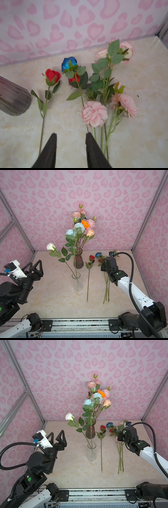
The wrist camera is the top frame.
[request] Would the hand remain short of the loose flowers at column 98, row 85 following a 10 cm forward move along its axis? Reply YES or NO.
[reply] YES.
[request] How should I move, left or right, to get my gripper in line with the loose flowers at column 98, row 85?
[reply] right
